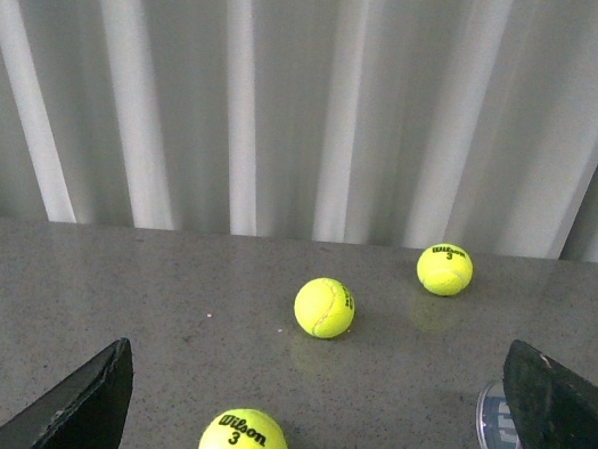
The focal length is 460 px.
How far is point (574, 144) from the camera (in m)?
0.61
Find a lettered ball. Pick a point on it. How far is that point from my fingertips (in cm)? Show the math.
Where the fingertips would meet: at (312, 359), depth ≈ 10.2 cm
Lettered ball: at (444, 264), depth ≈ 57.1 cm
Forward = object depth − fingertip depth = 57.1 − 10.2 = 46.9 cm
Right of the fingertips ≈ 20.8 cm
Down from the fingertips ≈ -1.9 cm
Distance = √(forward² + right² + down²) = √(46.9² + 20.8² + (-1.9)²) = 51.3 cm
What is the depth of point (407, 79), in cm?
59.0
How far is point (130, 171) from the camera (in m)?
0.68
